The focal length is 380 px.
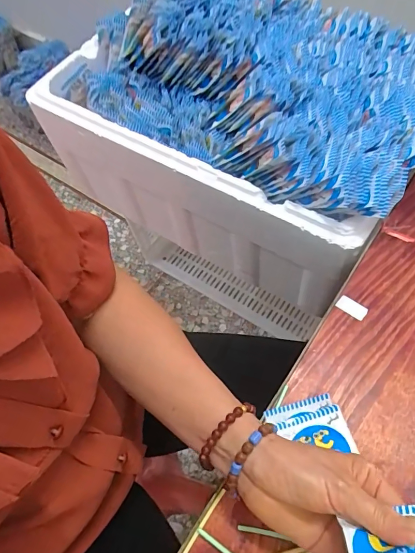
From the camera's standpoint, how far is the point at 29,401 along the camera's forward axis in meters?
0.280

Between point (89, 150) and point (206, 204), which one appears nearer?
point (206, 204)

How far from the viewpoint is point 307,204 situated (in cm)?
47.8

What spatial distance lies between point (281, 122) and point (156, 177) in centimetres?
19.9

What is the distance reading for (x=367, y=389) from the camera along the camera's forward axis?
0.364 m

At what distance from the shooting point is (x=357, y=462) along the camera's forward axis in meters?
0.267

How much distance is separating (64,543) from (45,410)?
0.491 feet

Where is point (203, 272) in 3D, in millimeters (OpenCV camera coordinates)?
(-9, -8, 1205)

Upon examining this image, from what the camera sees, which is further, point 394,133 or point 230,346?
point 230,346

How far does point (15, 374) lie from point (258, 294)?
2.999ft

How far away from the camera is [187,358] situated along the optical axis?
32.8 cm

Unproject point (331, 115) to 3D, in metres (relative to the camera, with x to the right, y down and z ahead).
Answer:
(0.164, -0.208, 0.510)

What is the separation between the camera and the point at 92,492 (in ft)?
1.144

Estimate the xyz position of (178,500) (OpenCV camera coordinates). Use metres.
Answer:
(-0.049, 0.382, 0.628)

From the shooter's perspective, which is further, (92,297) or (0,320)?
(92,297)

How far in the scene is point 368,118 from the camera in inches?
20.48

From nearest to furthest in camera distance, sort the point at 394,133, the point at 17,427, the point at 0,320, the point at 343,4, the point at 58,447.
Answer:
the point at 0,320 → the point at 17,427 → the point at 58,447 → the point at 394,133 → the point at 343,4

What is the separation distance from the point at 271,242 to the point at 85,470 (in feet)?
1.174

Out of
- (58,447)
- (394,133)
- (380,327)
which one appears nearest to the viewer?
(58,447)

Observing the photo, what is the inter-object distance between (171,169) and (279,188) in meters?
0.155

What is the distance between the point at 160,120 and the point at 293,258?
29.2cm

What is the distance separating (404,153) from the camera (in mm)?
445

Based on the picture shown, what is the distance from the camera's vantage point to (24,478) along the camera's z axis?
0.244m
